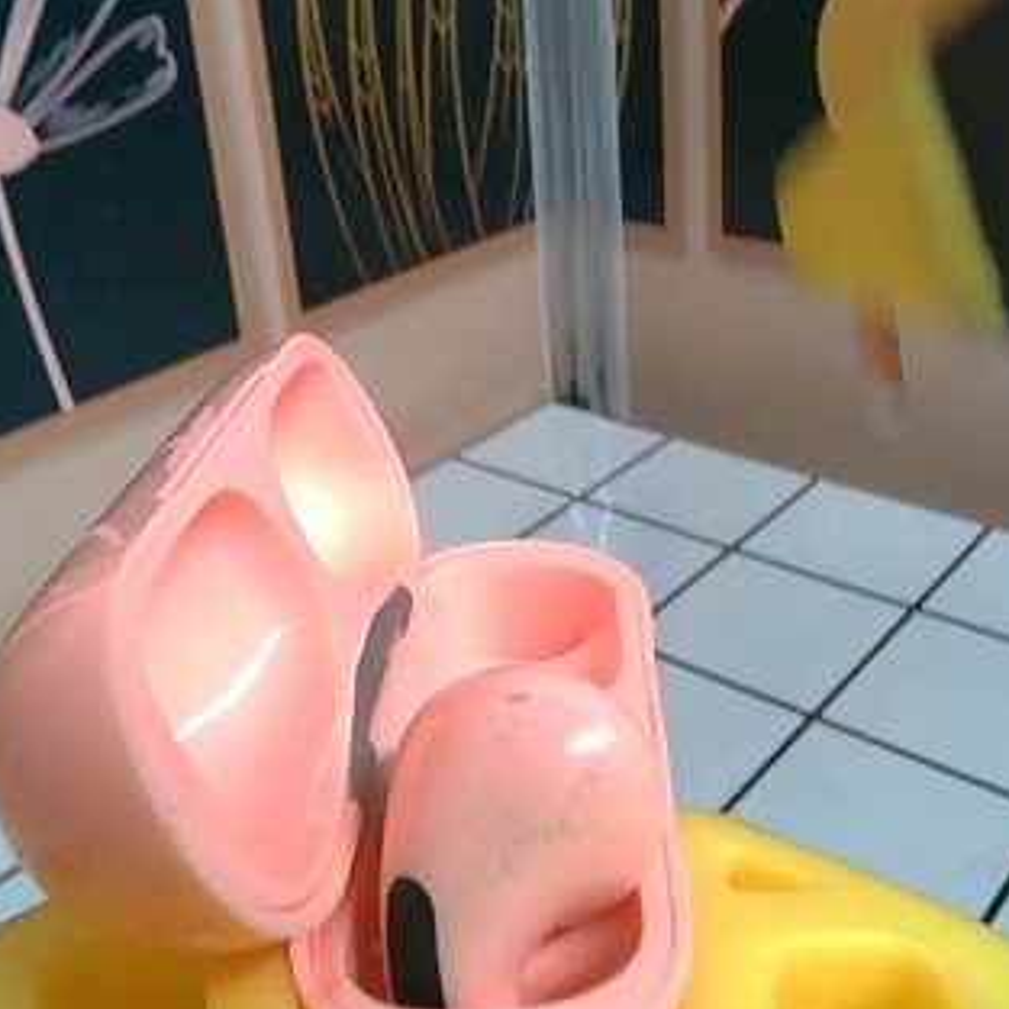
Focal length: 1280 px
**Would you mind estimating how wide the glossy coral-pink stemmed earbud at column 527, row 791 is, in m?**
0.015 m

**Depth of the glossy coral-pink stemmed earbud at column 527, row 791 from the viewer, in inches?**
2.5 in

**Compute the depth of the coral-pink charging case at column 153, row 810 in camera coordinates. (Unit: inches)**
2.2 in

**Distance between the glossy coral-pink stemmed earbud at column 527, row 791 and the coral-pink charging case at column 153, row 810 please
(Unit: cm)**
1.9 cm

